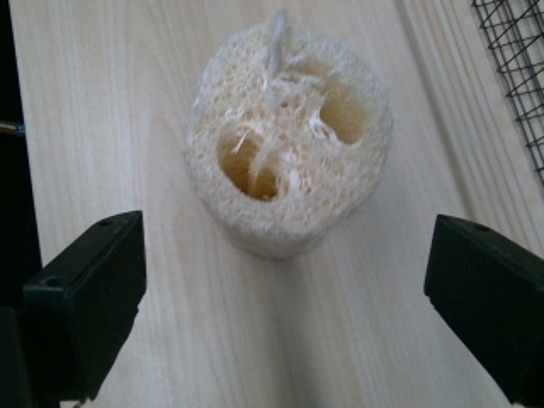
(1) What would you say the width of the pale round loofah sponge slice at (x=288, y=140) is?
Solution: About 2.3 inches
